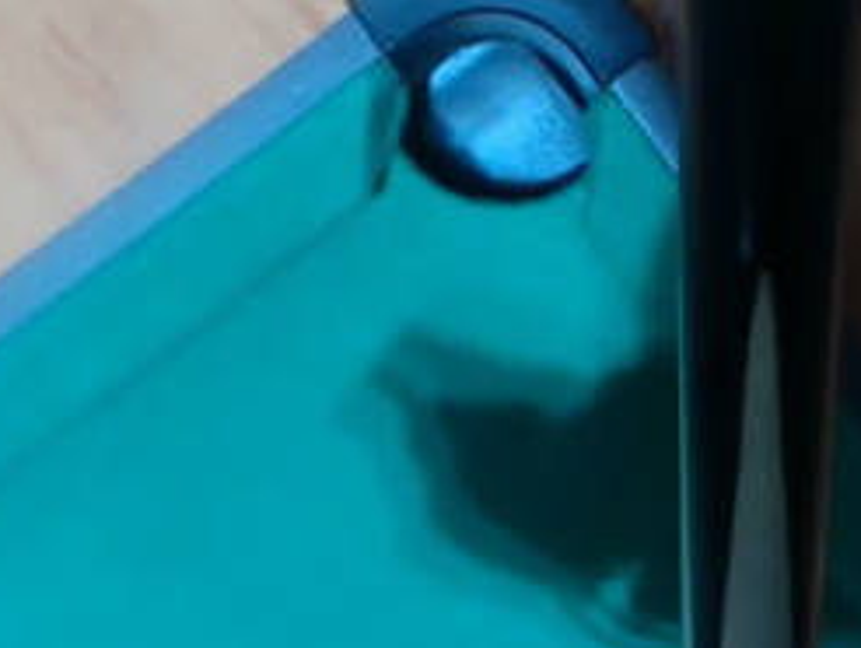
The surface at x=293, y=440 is 5.3 centimeters above the table.
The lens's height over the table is 34.3 centimeters.
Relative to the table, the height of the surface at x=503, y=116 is 4.1 centimeters.
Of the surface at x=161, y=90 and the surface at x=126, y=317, the surface at x=161, y=90 is lower.
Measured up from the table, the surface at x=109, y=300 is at 7.1 centimeters.
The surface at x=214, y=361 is 5.4 centimeters above the table.
